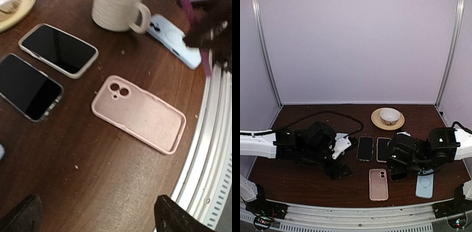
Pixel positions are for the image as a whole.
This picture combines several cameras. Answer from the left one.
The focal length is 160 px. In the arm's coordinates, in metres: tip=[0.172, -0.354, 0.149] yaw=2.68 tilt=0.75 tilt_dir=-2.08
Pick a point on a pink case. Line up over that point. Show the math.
Pink case: pixel (138, 113)
Going straight down, the gripper lands at: (94, 188)
Gap right in the image ≈ 0.070 m
Gap up in the image ≈ 0.114 m
Image right, in the arm's axes = (cos(yaw), sin(yaw)) = (cos(2.68), sin(2.68)) = (-0.895, 0.445)
Image up, in the arm's axes = (-sin(yaw), cos(yaw)) = (-0.445, -0.895)
Move = gap right * image right + gap up * image up = 0.070 * (-0.895, 0.445) + 0.114 * (-0.445, -0.895) = (-0.113, -0.071) m
Target = tip + move = (0.172, -0.354) + (-0.113, -0.071) = (0.059, -0.425) m
Length of the move = sqrt((-0.113)^2 + (-0.071)^2) = 0.133 m
Already lined up (within 0.02 m)? 0.133 >= 0.02, so no
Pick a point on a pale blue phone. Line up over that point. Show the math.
Pale blue phone: pixel (180, 45)
Going straight down, the gripper lands at: (94, 188)
Gap right in the image ≈ 0.184 m
Gap up in the image ≈ 0.272 m
Image right, in the arm's axes = (cos(yaw), sin(yaw)) = (cos(2.68), sin(2.68)) = (-0.895, 0.445)
Image up, in the arm's axes = (-sin(yaw), cos(yaw)) = (-0.445, -0.895)
Move = gap right * image right + gap up * image up = 0.184 * (-0.895, 0.445) + 0.272 * (-0.445, -0.895) = (-0.286, -0.162) m
Target = tip + move = (0.172, -0.354) + (-0.286, -0.162) = (-0.114, -0.516) m
Length of the move = sqrt((-0.286)^2 + (-0.162)^2) = 0.329 m
Already lined up (within 0.02 m)? 0.329 >= 0.02, so no
